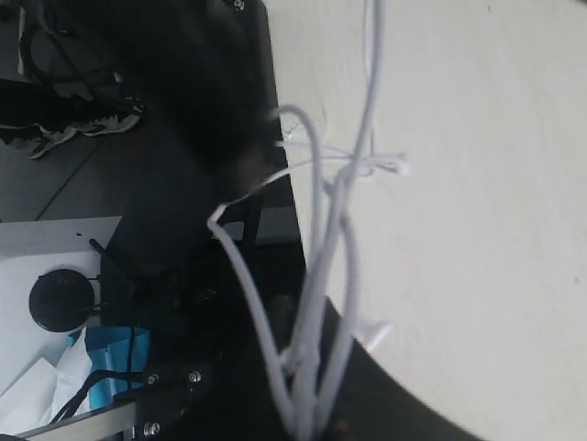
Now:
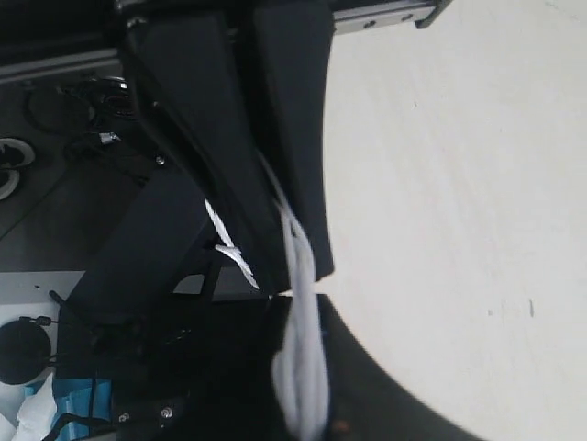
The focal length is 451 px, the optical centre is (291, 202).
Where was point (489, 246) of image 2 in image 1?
[580, 196]
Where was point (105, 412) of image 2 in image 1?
[143, 366]
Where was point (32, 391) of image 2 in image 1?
[72, 342]
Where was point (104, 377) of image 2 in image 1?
[144, 326]
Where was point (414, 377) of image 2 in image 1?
[473, 353]
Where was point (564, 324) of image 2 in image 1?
out of view
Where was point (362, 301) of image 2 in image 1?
[412, 262]
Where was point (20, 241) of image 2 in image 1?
[88, 179]
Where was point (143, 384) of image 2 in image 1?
[183, 335]
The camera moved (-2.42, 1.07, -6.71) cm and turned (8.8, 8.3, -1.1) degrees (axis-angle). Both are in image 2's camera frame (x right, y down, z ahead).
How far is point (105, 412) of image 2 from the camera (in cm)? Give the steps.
Same point in image 1: (143, 366)
Lens distortion: small
Corrected for the turn = (143, 366) rotated by (-8.8, -8.3, 1.1) degrees = (47, 460)
Shift in x = 47 − 105 = -58 px
Pixels from centre = 47 − 291 = -244 px
Depth = (focal length × move right − pixels from centre × move ahead) ÷ shift = (451 × (-2.42) − (-244) × (-6.71)) ÷ (-58) = (-1091.42 − 1637.24) ÷ (-58) = -2728.66 ÷ (-58) = 47.0 cm
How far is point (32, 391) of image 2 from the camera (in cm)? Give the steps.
Same point in image 1: (72, 342)
Lens distortion: small
Corrected for the turn = (72, 342) rotated by (-8.8, -8.3, 1.1) degrees = (-38, 434)
Shift in x = -38 − 32 = -70 px
Pixels from centre = -38 − 291 = -329 px
Depth = (focal length × move right − pixels from centre × move ahead) ÷ shift = (451 × (-2.42) − (-329) × (-6.71)) ÷ (-70) = (-1091.42 − 2207.59) ÷ (-70) = -3299.01 ÷ (-70) = 47.1 cm
